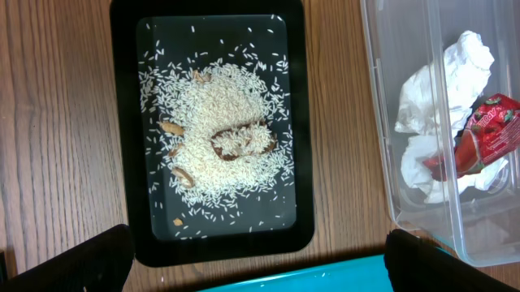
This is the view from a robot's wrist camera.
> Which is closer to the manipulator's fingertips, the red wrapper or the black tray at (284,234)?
The black tray
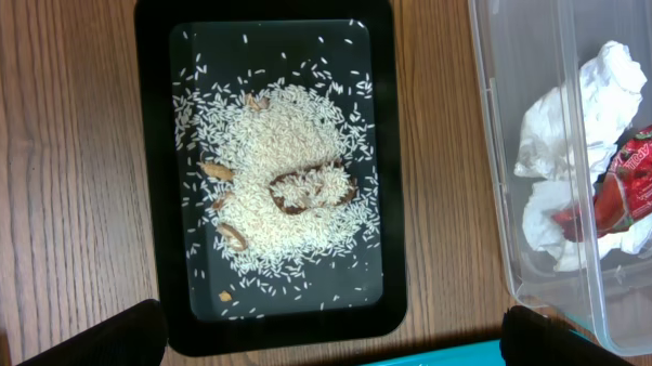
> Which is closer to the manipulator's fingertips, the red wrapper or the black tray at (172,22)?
The black tray
